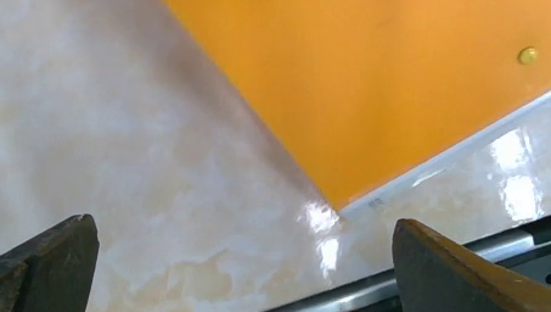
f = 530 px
* **farther from viewpoint the surface at (519, 45) vs the surface at (38, 112):** the surface at (38, 112)
* **range to the surface at (161, 301):** 29.8 centimetres
* **distance from camera to the surface at (5, 49):** 27.0 centimetres
* **the surface at (436, 72) depth:** 23.2 centimetres
* **the surface at (206, 14) → the surface at (5, 49) length:** 12.8 centimetres
* **the surface at (38, 112) ↔ the surface at (161, 301) distance:** 12.6 centimetres
